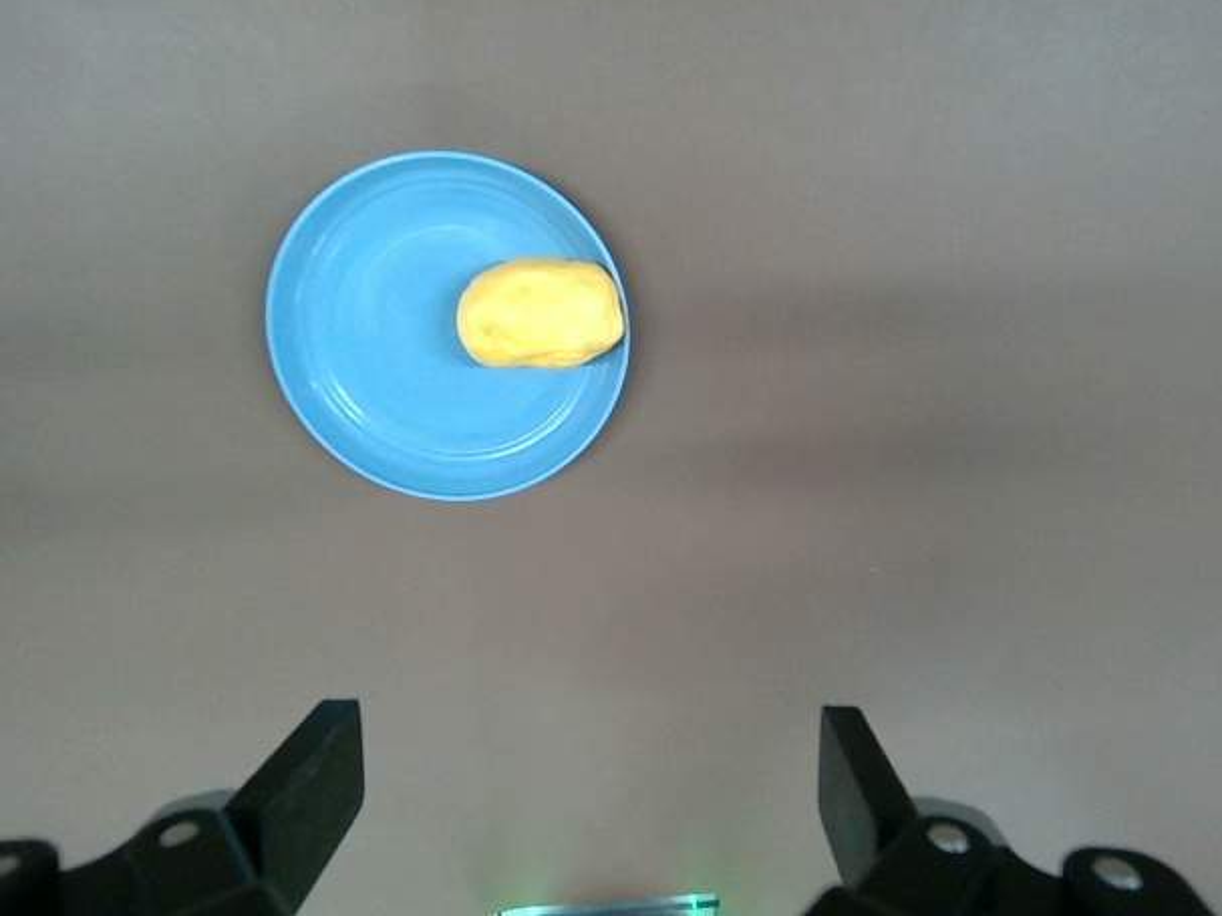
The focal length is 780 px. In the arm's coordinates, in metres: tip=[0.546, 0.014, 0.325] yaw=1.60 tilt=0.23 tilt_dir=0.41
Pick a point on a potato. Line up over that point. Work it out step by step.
Potato: pixel (542, 315)
Spot straight below the gripper: (578, 366)
Gap right in the image: about -0.018 m
Gap up in the image: about 0.037 m
Image right, in the arm's axes = (cos(yaw), sin(yaw)) = (cos(1.60), sin(1.60)) = (-0.029, 1.000)
Image up, in the arm's axes = (-sin(yaw), cos(yaw)) = (-1.000, -0.029)
Move = gap right * image right + gap up * image up = -0.018 * (-0.029, 1.000) + 0.037 * (-1.000, -0.029) = (-0.036, -0.019) m
Goal = tip + move = (0.546, 0.014) + (-0.036, -0.019) = (0.510, -0.005) m
Length of the move = sqrt((-0.036)^2 + (-0.019)^2) = 0.041 m
Lined up to begin with (within 0.02 m)? 0.041 >= 0.02, so no
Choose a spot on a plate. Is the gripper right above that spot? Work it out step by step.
Plate: pixel (383, 353)
Spot straight below the gripper: (578, 366)
Gap right in the image: about -0.113 m
Gap up in the image: about 0.010 m
Image right, in the arm's axes = (cos(yaw), sin(yaw)) = (cos(1.60), sin(1.60)) = (-0.029, 1.000)
Image up, in the arm's axes = (-sin(yaw), cos(yaw)) = (-1.000, -0.029)
Move = gap right * image right + gap up * image up = -0.113 * (-0.029, 1.000) + 0.010 * (-1.000, -0.029) = (-0.007, -0.113) m
Goal = tip + move = (0.546, 0.014) + (-0.007, -0.113) = (0.539, -0.099) m
Length of the move = sqrt((-0.007)^2 + (-0.113)^2) = 0.113 m
Lined up (within 0.02 m)? 0.113 >= 0.02, so no
